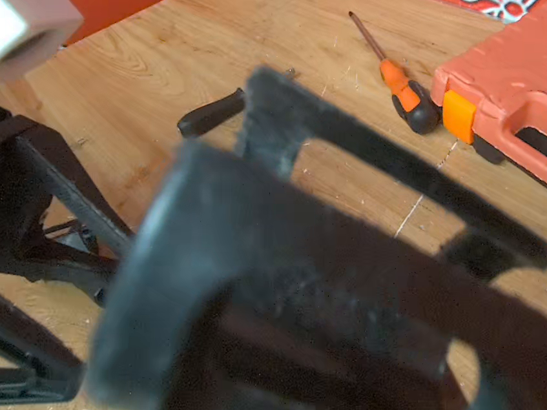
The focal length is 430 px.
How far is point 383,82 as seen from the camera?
457mm

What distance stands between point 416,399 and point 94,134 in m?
0.512

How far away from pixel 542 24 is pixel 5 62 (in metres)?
0.422

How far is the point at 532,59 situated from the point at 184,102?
0.376m

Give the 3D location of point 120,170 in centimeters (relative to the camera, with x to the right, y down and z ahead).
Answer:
(-14.5, -3.7, 47.0)

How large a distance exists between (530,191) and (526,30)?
0.514 feet

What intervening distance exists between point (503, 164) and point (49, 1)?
0.338 meters

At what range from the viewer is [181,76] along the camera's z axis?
55.6 cm

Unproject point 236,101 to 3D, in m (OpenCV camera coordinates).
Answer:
(-0.037, -0.106, 0.476)

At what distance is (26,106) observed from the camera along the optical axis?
1.931 feet

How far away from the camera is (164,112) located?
0.516 metres

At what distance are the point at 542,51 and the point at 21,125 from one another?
1.260 ft

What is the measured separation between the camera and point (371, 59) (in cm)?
49.0

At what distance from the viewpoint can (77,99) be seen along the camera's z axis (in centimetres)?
57.2

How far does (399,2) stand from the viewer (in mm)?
561

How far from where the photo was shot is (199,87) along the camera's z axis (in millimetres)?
533

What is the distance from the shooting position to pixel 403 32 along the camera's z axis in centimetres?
50.9

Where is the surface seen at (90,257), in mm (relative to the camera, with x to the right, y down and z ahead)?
(-83, 20, 234)
